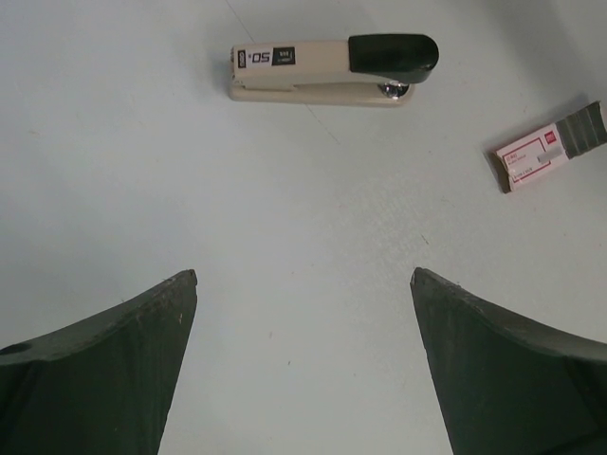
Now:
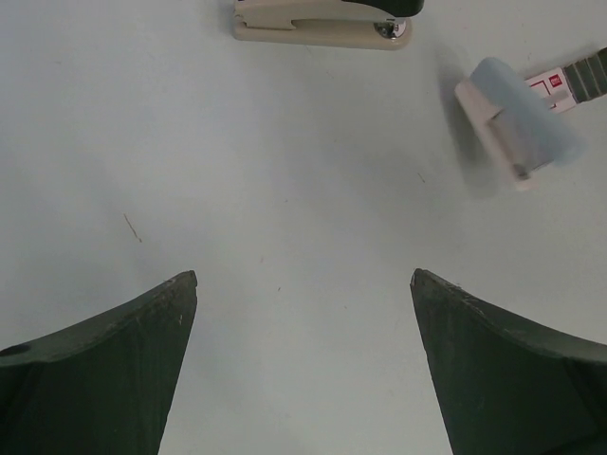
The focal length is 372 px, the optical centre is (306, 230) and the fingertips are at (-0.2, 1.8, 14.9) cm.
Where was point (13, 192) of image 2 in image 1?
out of view
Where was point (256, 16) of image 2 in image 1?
[257, 82]
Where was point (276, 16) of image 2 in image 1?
[279, 82]
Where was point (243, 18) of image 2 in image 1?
[242, 83]
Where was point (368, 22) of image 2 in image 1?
[373, 84]
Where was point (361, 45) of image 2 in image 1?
[364, 104]
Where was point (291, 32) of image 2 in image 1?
[292, 93]
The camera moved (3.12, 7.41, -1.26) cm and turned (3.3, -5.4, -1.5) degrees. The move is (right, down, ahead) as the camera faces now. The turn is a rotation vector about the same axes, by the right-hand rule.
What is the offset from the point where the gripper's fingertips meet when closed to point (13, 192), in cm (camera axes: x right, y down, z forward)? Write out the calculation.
Same point in image 1: out of view, so can't triangulate
Depth by eye ≈ 27.9 cm
Right of the camera ≈ -22.3 cm
Down from the camera ≈ -2.9 cm
Offset = (right, down, depth) - fingertips = (-22.3, -2.9, 27.9) - (-0.2, 1.8, 14.9) = (-22.1, -4.7, 13.0) cm
Would closing now pinch that exact spot? no
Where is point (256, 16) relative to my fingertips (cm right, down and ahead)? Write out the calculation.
Same point in image 1: (257, 82)
Lens distortion: small
With the camera's turn undone = (257, 82) rotated by (-3.3, 5.4, 1.5) degrees = (296, 107)
Shift in y = 107 - 16 = 91 px
Pixels from centre = 107 - 230 = -123 px
Depth = (focal length * move down - pixels from centre * move ahead) / shift = (372 * 7.41 - (-123) * (-1.26)) / 91 = (2756.52 - 154.98) / 91 = 2601.54 / 91 = 28.6 cm
Right of the camera ≈ -3.9 cm
Down from the camera ≈ -16.6 cm
Offset = (right, down, depth) - fingertips = (-3.9, -16.6, 28.6) - (-0.2, 1.8, 14.9) = (-3.7, -18.4, 13.7) cm
Would closing now pinch that exact spot? no
